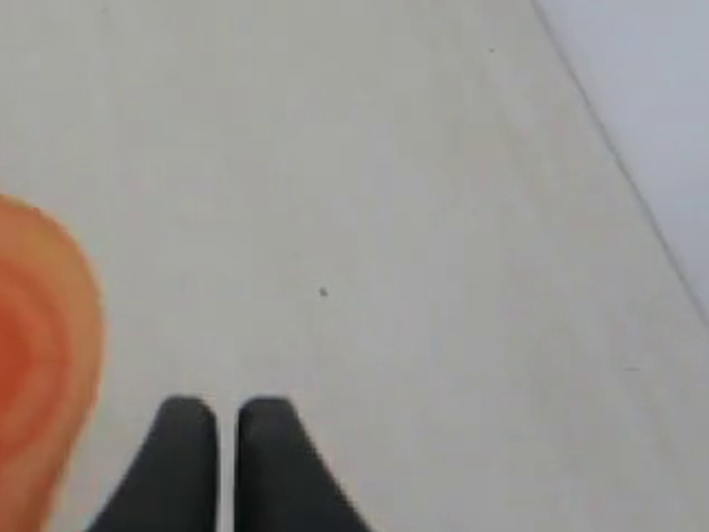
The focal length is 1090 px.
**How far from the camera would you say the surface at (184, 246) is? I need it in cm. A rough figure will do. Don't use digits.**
forty-two centimetres

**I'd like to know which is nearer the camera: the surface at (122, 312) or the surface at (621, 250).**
the surface at (122, 312)

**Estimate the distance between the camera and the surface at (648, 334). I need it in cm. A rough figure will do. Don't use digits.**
fifty centimetres

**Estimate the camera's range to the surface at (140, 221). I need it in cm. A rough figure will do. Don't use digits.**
forty-two centimetres

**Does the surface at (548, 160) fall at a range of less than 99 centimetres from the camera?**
yes

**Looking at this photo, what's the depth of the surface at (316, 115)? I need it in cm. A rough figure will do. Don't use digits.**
forty-eight centimetres

